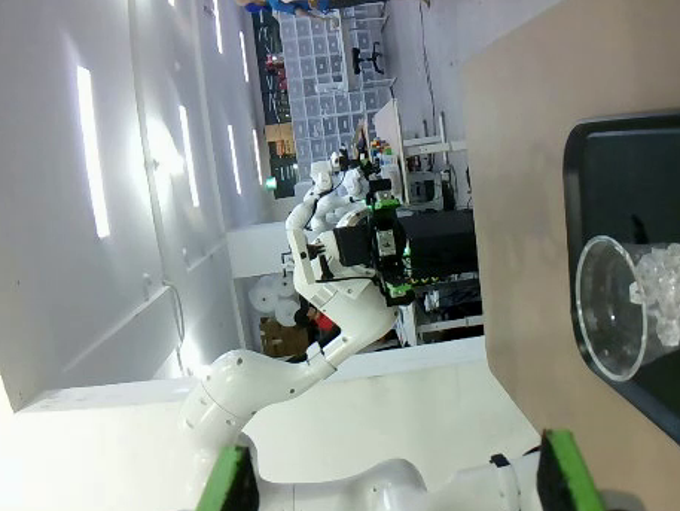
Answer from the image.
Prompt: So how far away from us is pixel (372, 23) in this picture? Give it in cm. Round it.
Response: 635

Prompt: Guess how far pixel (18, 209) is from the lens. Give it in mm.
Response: 2372

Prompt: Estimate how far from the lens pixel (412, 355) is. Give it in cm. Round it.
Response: 212

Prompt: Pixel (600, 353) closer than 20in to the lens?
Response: Yes.

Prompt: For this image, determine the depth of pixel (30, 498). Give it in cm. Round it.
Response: 194

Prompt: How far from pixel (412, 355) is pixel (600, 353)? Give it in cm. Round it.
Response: 183

